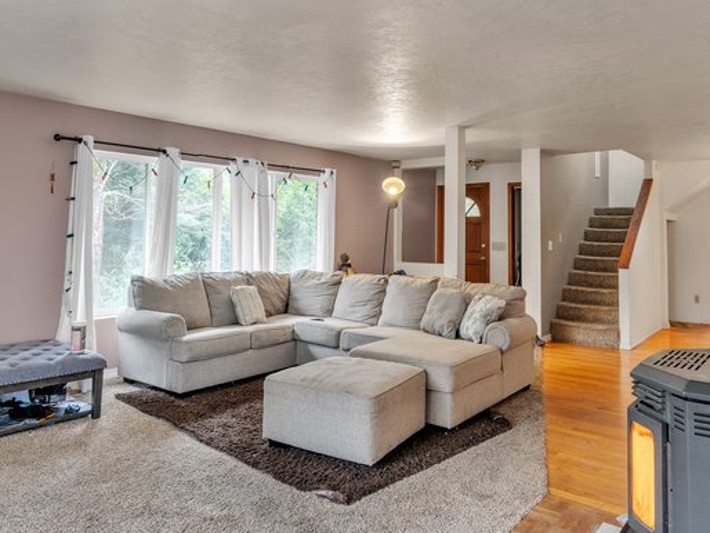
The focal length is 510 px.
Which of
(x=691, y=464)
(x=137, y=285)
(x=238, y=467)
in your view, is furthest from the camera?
(x=137, y=285)

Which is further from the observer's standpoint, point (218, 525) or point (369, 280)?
point (369, 280)

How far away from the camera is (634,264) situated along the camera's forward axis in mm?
5897

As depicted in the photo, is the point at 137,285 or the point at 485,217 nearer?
the point at 137,285

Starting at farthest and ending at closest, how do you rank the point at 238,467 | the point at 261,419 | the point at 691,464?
1. the point at 261,419
2. the point at 238,467
3. the point at 691,464

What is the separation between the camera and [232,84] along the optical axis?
12.3 ft

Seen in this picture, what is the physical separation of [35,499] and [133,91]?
291 cm

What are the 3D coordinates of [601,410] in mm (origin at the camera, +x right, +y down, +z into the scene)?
(1769, 1036, 3524)

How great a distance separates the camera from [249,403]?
145 inches

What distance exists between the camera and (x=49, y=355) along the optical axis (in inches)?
136

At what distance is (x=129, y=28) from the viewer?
2.78 meters

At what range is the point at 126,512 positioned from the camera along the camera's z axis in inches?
84.9

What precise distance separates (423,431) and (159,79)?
2988 millimetres

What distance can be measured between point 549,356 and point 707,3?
3.77 meters

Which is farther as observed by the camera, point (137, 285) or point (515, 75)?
point (137, 285)

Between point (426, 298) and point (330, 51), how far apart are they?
2.19 meters

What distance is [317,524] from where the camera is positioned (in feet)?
6.68

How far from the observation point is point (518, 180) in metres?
7.15

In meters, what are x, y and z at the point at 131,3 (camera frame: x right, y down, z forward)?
(-1.06, -1.25, 2.49)

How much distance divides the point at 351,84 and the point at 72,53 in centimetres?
176

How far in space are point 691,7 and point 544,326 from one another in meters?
4.29

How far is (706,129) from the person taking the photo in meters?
4.84

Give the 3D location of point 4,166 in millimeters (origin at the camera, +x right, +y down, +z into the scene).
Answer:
(-2671, -760, 3997)
